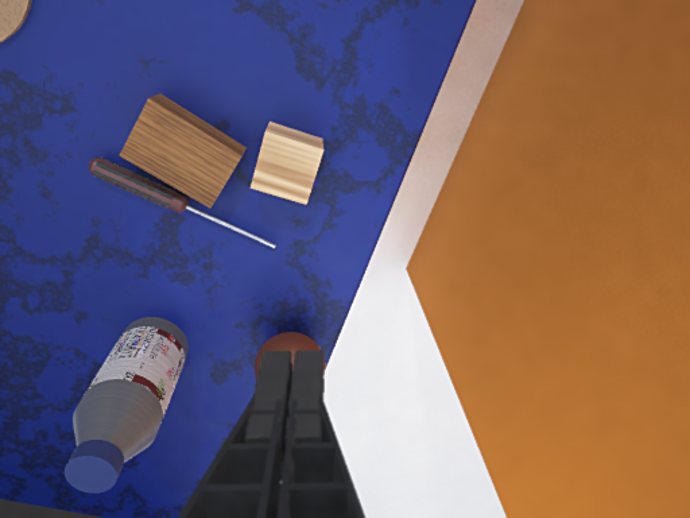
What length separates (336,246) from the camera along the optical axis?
1.309 ft

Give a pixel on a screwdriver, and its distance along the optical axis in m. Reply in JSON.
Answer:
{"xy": [152, 192], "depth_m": 0.359}

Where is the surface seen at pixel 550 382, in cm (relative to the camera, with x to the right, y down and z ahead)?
(28.6, 17.2, 70.4)

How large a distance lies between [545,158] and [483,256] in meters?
0.224

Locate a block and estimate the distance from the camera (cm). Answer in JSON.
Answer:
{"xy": [182, 150], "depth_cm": 33.4}

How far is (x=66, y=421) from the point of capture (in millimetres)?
452

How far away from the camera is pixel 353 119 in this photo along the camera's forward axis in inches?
14.18

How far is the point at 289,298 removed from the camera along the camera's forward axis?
416 mm

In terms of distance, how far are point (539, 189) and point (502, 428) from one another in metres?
0.406

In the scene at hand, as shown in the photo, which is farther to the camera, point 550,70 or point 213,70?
point 550,70

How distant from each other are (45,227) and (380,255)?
1110mm

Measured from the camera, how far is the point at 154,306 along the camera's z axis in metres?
0.411

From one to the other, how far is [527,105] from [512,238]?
0.293 metres

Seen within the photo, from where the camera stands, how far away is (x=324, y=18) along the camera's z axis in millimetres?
332

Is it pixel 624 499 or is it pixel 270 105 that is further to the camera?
pixel 624 499

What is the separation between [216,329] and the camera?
1.388 ft

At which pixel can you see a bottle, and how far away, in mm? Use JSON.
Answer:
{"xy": [126, 402], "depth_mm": 327}

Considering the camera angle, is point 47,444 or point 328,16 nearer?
point 328,16

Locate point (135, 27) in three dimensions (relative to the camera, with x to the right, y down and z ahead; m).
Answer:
(-0.136, -0.150, 0.328)

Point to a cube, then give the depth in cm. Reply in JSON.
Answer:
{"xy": [287, 163], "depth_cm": 33.1}

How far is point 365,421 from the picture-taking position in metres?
1.683
